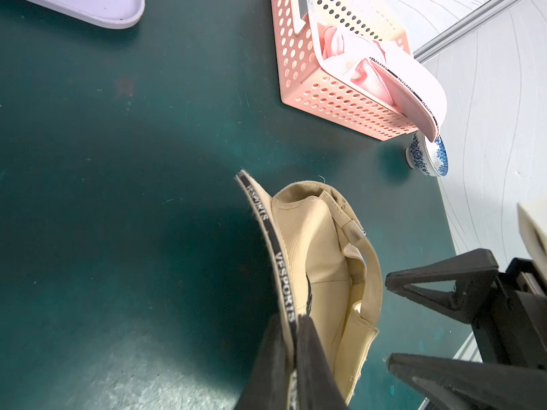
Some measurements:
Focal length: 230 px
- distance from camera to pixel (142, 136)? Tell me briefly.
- The camera's distance to pixel (142, 136) comes out to 20.3 cm.
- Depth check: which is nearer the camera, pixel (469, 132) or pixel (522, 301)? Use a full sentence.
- Between pixel (469, 132) and pixel (522, 301), the one closer to the camera is pixel (522, 301).
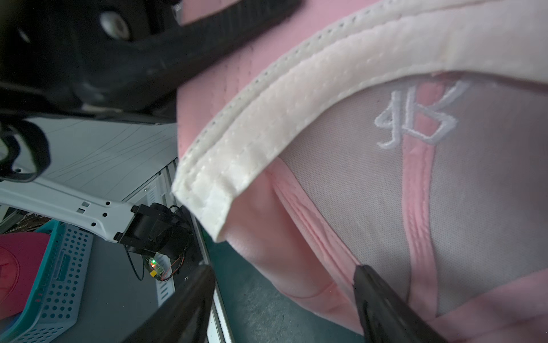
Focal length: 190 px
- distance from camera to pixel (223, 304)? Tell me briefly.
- The camera's distance to pixel (223, 304) comes out to 36.9 cm.
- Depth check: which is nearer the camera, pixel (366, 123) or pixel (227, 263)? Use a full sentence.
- Between pixel (366, 123) and pixel (227, 263), the one closer to the camera is pixel (366, 123).
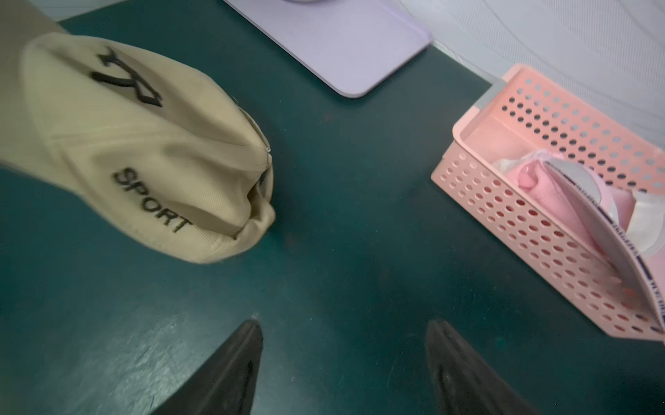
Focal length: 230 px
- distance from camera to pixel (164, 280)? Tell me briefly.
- The camera's distance to pixel (164, 280) comes out to 23.9 cm.
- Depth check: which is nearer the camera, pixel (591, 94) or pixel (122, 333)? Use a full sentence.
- Between pixel (591, 94) and pixel (122, 333), the one closer to the camera is pixel (122, 333).
